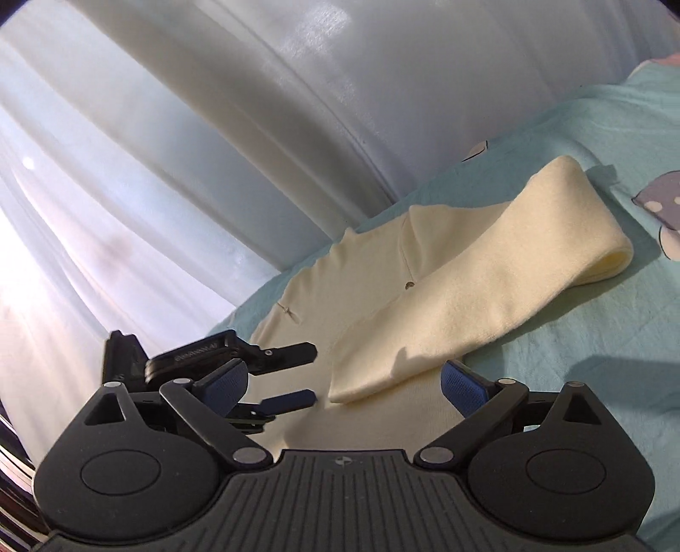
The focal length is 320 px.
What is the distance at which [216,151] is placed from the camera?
489mm

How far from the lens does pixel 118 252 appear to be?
2.412 ft

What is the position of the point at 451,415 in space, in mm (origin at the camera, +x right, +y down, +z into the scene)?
(67, 80, 182)

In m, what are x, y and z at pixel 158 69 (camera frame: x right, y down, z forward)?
(-0.297, -0.350, 0.351)

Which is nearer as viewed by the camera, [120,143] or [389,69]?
[389,69]

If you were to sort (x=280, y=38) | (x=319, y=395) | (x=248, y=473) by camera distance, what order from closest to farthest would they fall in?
(x=248, y=473)
(x=319, y=395)
(x=280, y=38)

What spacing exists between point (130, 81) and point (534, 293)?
26.29 inches

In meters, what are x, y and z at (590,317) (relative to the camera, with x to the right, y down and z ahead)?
(0.142, 0.017, 0.144)

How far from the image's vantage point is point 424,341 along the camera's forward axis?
0.219m

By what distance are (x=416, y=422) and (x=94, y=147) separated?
78.0 cm

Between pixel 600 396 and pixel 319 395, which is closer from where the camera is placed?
pixel 600 396

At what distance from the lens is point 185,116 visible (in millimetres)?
439

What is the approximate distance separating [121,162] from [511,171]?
70.5cm

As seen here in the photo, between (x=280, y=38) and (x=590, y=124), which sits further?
(x=280, y=38)

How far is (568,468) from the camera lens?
4.4 cm

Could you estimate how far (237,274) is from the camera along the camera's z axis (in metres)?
0.715

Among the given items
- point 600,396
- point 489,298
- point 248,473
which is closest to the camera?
point 248,473

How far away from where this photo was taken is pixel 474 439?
0.061 meters

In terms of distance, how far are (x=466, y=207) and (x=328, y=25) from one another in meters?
0.323

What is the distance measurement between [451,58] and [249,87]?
303 mm

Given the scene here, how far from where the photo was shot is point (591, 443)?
49 mm

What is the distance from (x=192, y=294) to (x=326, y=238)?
457mm

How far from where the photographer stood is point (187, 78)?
375 millimetres
